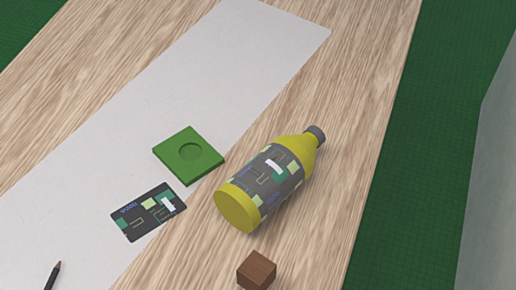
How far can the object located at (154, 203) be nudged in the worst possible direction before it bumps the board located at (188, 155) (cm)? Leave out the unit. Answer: 1.5
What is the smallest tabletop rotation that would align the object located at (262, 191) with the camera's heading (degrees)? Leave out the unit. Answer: 40
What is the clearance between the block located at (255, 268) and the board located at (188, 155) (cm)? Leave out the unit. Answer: 14.3
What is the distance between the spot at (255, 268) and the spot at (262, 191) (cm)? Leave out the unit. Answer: 9.3
